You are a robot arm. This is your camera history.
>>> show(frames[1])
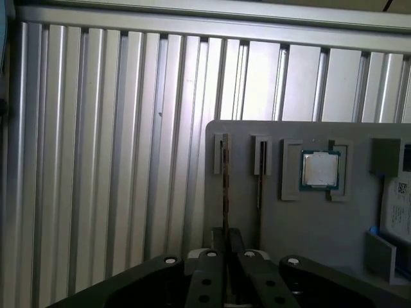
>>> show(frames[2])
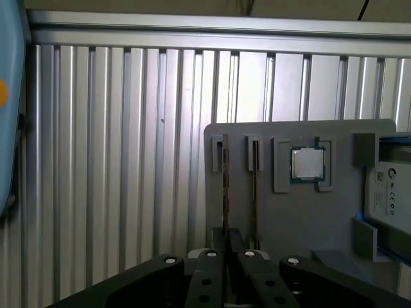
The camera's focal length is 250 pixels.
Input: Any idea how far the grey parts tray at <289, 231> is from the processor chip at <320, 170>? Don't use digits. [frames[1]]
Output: seven centimetres
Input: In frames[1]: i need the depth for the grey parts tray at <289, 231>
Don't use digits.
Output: twenty-five centimetres
